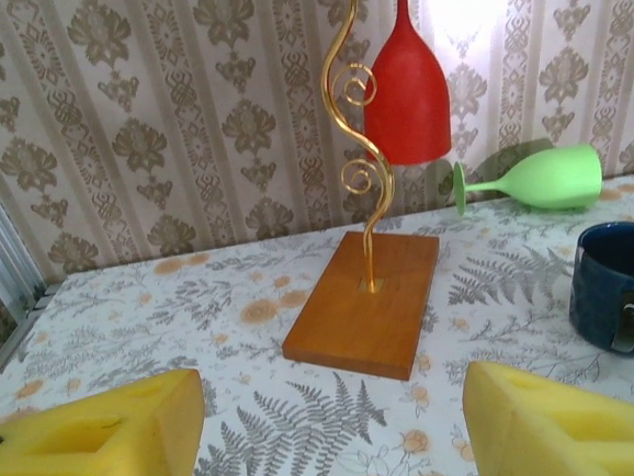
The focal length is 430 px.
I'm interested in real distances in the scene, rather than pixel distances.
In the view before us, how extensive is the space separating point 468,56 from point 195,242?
45.0cm

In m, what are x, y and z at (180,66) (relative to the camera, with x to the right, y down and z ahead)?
(-0.162, -0.204, 0.505)

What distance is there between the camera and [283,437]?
0.343 m

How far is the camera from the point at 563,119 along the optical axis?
58.7 centimetres

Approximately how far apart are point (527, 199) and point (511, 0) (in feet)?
0.808

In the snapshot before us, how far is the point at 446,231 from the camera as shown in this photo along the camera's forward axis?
0.564 meters

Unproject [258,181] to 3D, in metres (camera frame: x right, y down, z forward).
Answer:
(-0.080, -0.078, 0.589)

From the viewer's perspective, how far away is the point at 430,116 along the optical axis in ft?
1.214

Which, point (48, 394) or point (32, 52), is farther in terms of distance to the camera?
point (32, 52)

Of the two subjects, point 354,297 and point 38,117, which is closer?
point 354,297

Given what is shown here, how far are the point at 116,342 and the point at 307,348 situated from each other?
0.223 meters

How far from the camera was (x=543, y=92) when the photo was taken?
565mm

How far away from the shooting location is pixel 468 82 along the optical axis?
1.800ft

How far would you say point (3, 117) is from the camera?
51.4 centimetres

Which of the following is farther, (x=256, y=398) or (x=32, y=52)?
(x=32, y=52)

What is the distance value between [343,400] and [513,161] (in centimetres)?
44.0

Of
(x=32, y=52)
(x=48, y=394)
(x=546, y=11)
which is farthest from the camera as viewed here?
(x=546, y=11)

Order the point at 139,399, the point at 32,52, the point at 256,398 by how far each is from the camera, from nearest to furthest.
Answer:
the point at 139,399, the point at 256,398, the point at 32,52

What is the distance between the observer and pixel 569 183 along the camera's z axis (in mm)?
526

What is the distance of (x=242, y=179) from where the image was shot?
0.585 m

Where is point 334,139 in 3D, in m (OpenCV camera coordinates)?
(0.023, -0.131, 0.569)

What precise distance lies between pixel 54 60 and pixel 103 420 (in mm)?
546

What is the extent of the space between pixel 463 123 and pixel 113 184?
47.9 cm
